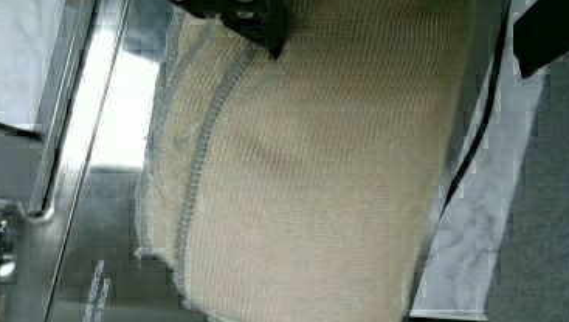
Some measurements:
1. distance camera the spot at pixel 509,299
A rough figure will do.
Around 49 cm
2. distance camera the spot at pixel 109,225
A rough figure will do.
Around 20 cm
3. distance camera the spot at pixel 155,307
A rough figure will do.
Around 21 cm
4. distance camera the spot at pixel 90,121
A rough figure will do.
Around 20 cm
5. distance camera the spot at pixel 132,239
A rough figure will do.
Around 21 cm
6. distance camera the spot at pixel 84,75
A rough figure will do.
Around 19 cm
